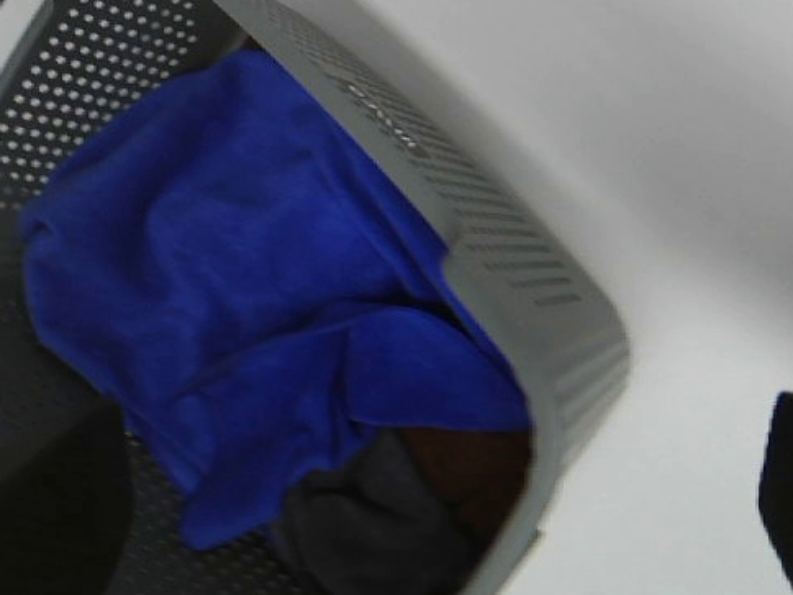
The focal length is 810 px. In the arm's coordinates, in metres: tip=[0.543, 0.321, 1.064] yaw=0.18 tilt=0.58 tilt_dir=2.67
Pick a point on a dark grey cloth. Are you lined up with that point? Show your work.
Dark grey cloth: pixel (374, 540)
Going straight down, the gripper lands at: (730, 295)
Offset right in the image ≈ -0.167 m
Offset up in the image ≈ -0.134 m
Image right, in the arm's axes = (cos(yaw), sin(yaw)) = (cos(0.18), sin(0.18)) = (0.984, 0.179)
Image up, in the arm's axes = (-sin(yaw), cos(yaw)) = (-0.179, 0.984)
Move = offset right · image right + offset up · image up = -0.167 · (0.984, 0.179) + (-0.134) · (-0.179, 0.984) = (-0.140, -0.162) m
New position = tip + move = (0.543, 0.321) + (-0.140, -0.162) = (0.403, 0.159) m
Distance to move = √((-0.140)² + (-0.162)²) = 0.214 m
Lined up (within 0.02 m)? 0.214 ≥ 0.02, so no
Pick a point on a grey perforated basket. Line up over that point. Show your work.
Grey perforated basket: pixel (500, 235)
Going straight down, the gripper lands at: (730, 295)
Offset right in the image ≈ -0.089 m
Offset up in the image ≈ 0.029 m
Image right, in the arm's axes = (cos(yaw), sin(yaw)) = (cos(0.18), sin(0.18)) = (0.984, 0.179)
Image up, in the arm's axes = (-sin(yaw), cos(yaw)) = (-0.179, 0.984)
Move = offset right · image right + offset up · image up = -0.089 · (0.984, 0.179) + 0.029 · (-0.179, 0.984) = (-0.093, 0.013) m
New position = tip + move = (0.543, 0.321) + (-0.093, 0.013) = (0.450, 0.334) m
Distance to move = √((-0.093)² + 0.013²) = 0.094 m
Lined up already (within 0.02 m)? 0.094 ≥ 0.02, so no
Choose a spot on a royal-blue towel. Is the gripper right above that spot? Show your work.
Royal-blue towel: pixel (246, 302)
Going straight down, the gripper lands at: (730, 295)
Offset right in the image ≈ -0.251 m
Offset up in the image ≈ -0.013 m
Image right, in the arm's axes = (cos(yaw), sin(yaw)) = (cos(0.18), sin(0.18)) = (0.984, 0.179)
Image up, in the arm's axes = (-sin(yaw), cos(yaw)) = (-0.179, 0.984)
Move = offset right · image right + offset up · image up = -0.251 · (0.984, 0.179) + (-0.013) · (-0.179, 0.984) = (-0.245, -0.058) m
New position = tip + move = (0.543, 0.321) + (-0.245, -0.058) = (0.298, 0.263) m
Distance to move = √((-0.245)² + (-0.058)²) = 0.252 m
Lined up (within 0.02 m)? 0.252 ≥ 0.02, so no
